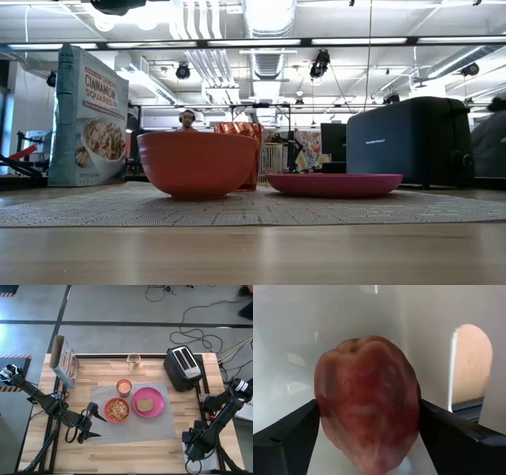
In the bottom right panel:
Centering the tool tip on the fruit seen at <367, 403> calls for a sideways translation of 0.5 cm left.
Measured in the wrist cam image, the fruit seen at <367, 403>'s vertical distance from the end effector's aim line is 1.7 cm up.
